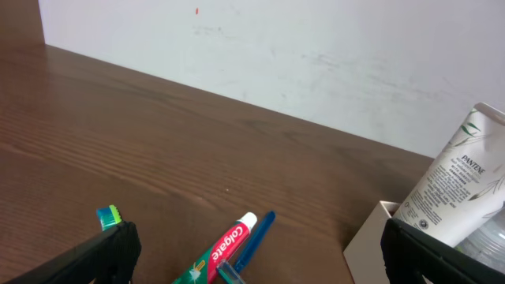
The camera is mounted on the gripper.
1. If a scanner read the photo column by column starting from the right, which would it reach first: the red-and-white toothpaste tube seen at (229, 241) or the white Pantene tube seen at (454, 199)? Format: JSON
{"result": "the white Pantene tube"}
2. In a mirror-image copy of the picture, is the red-and-white toothpaste tube seen at (229, 241) farther left than the white Pantene tube seen at (454, 199)? Format: JSON
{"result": "no"}
